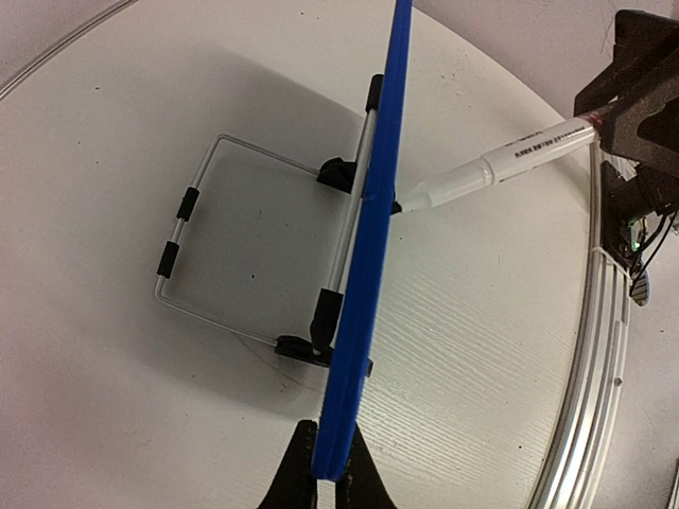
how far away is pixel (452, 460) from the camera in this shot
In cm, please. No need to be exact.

27 cm.

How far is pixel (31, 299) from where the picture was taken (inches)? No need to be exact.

9 in.

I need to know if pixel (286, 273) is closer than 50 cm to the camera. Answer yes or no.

Yes.

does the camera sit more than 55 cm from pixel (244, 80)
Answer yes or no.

No.

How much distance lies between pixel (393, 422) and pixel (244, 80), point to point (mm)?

360 mm.

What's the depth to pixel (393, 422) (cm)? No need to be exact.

27 cm.

